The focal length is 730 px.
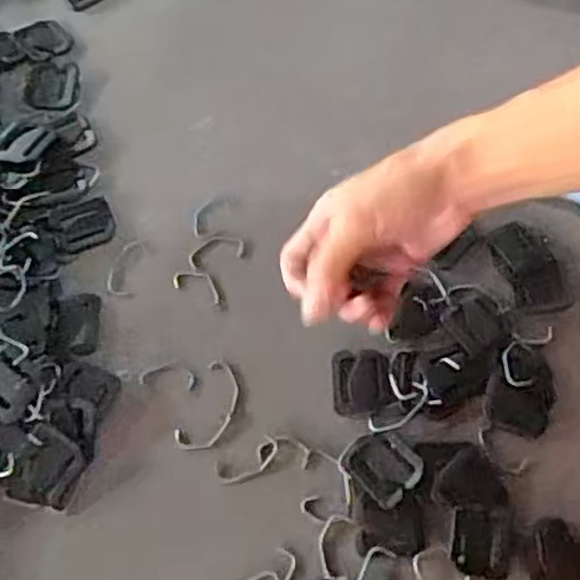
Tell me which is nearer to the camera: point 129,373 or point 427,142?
point 427,142

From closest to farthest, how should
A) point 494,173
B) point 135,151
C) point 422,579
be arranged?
point 494,173 → point 422,579 → point 135,151

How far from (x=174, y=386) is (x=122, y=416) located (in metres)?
0.034

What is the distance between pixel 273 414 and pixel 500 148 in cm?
20.7

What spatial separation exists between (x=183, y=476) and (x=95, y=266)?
0.148m

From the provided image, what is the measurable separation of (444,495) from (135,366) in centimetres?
19.9

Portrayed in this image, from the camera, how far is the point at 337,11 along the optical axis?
22.92 inches

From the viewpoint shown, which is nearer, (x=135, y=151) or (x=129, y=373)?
(x=129, y=373)

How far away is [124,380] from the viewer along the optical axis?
458 millimetres

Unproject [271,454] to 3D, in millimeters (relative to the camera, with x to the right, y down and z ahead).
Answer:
(-10, 95, 439)

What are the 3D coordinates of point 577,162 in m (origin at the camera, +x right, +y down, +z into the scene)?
(0.137, -0.061, 0.338)

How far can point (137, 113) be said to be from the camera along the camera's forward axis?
0.539 meters

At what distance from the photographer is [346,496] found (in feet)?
1.404

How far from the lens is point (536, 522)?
16.33 inches

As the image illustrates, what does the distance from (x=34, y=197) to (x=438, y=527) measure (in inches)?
12.97

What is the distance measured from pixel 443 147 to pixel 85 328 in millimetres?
250

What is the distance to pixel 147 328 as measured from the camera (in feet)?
1.552

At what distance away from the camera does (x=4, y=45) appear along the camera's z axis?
554 millimetres

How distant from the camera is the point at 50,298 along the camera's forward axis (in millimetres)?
474

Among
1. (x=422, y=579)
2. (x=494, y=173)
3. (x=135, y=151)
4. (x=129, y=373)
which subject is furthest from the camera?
(x=135, y=151)

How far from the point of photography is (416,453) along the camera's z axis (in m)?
0.432

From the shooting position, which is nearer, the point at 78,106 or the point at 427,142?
the point at 427,142

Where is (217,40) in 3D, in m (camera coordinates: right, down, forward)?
(-0.057, -0.198, 0.574)
